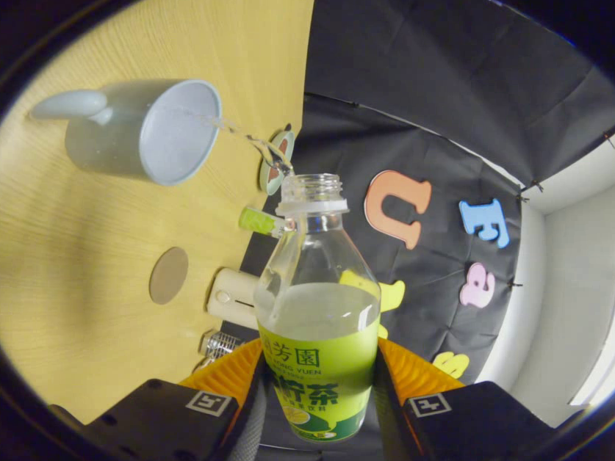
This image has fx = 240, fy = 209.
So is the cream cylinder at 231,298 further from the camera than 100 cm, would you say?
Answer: no
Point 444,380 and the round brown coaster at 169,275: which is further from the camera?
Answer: the round brown coaster at 169,275
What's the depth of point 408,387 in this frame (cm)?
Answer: approx. 7.1 cm
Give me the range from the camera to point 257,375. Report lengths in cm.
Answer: approx. 8.9 cm
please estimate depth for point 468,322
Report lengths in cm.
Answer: approx. 82.3 cm
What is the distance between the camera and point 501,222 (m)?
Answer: approx. 0.921 m
